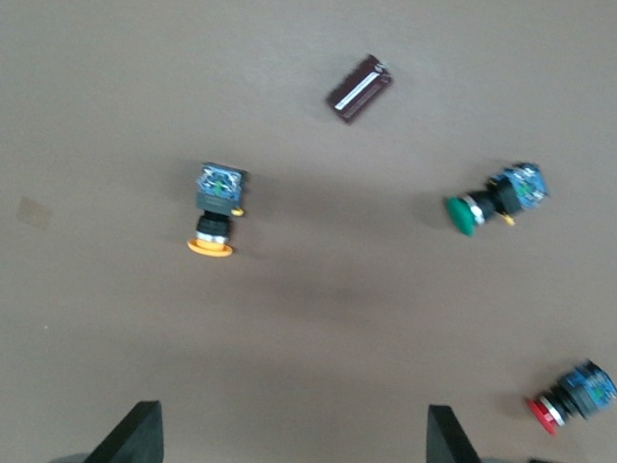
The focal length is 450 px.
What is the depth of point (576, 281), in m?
0.432
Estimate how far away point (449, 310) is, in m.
0.441
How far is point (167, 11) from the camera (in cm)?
37.1
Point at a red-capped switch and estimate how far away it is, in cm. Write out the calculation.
Position in the image: (570, 399)
Opposite edges: (539, 421), (608, 375)
Span in pixels = sqrt((608 - 539)^2 + (421 - 375)^2) = 83 px
Physical span ≈ 7.9 cm
Distance from the camera = focal length * physical span / span in pixels = 450 * 7.9 / 83 = 42.8 cm
